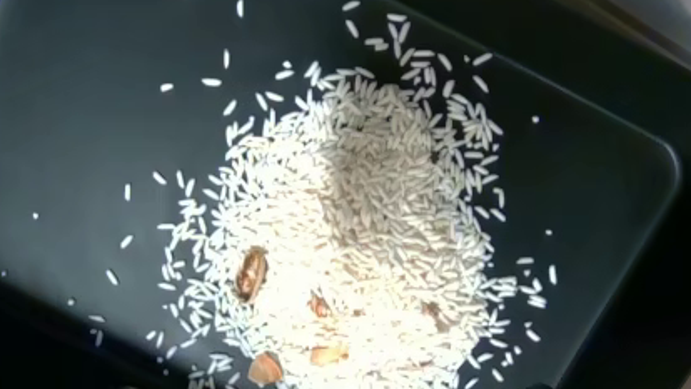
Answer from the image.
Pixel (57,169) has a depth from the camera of 200 mm.
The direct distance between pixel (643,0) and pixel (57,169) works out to 213 mm.
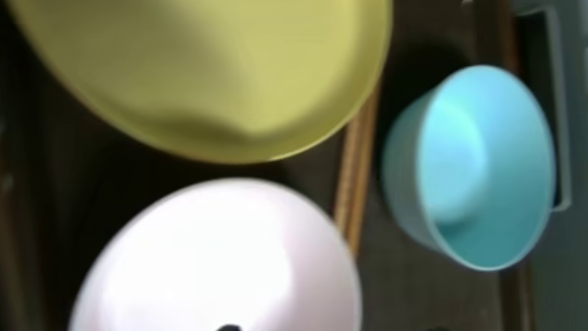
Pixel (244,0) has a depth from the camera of 247 mm.
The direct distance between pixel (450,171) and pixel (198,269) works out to 181 mm.
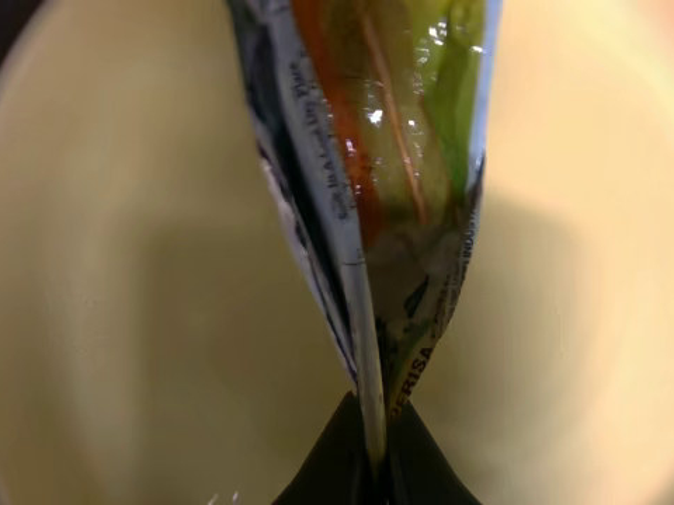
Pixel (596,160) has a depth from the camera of 110 mm.
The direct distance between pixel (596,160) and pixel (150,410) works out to 125 mm.
